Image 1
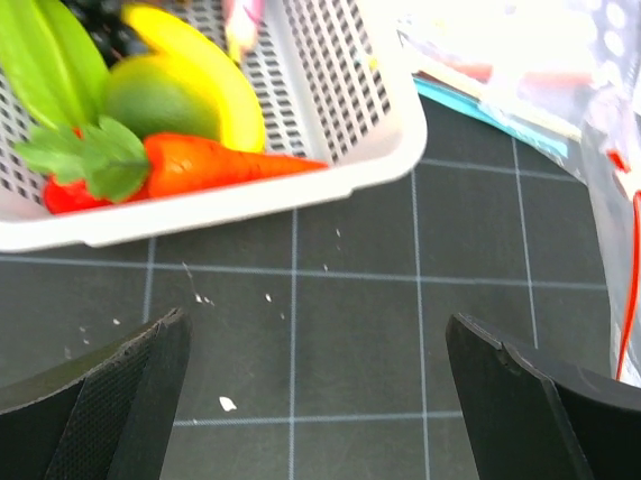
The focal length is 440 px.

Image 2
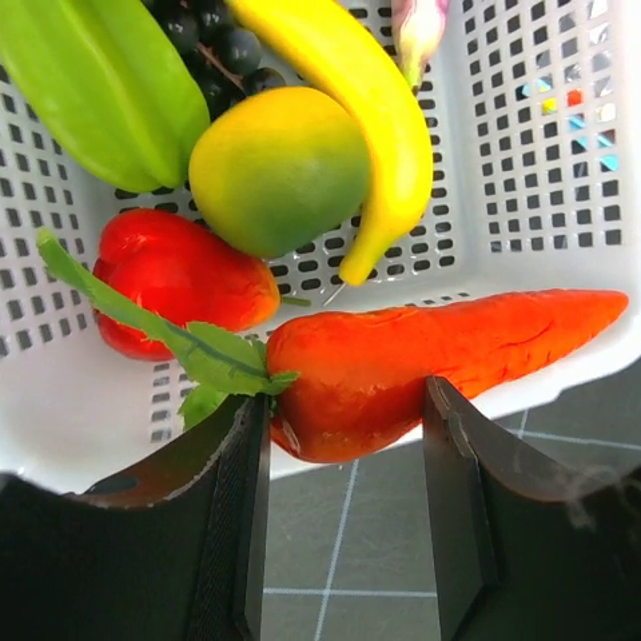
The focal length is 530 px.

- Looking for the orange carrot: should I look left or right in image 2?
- right
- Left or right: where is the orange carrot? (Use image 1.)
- left
